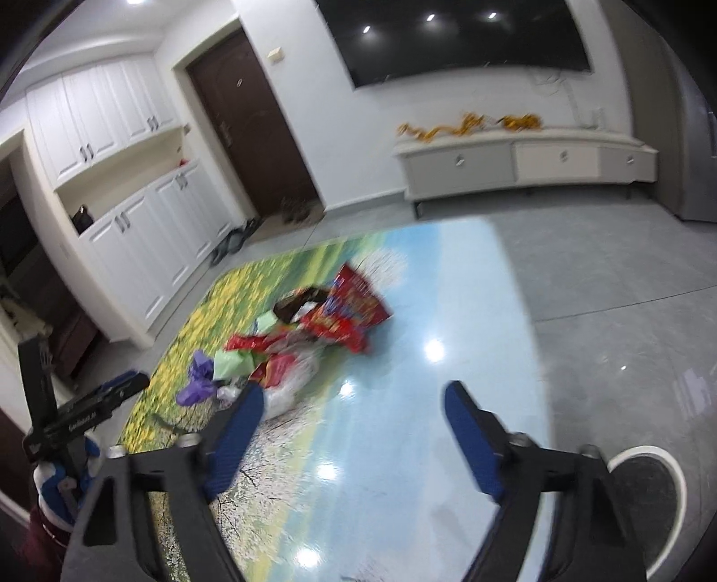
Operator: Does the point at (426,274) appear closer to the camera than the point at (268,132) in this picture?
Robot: yes
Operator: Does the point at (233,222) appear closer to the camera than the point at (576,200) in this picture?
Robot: no
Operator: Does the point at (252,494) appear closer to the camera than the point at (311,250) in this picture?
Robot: yes
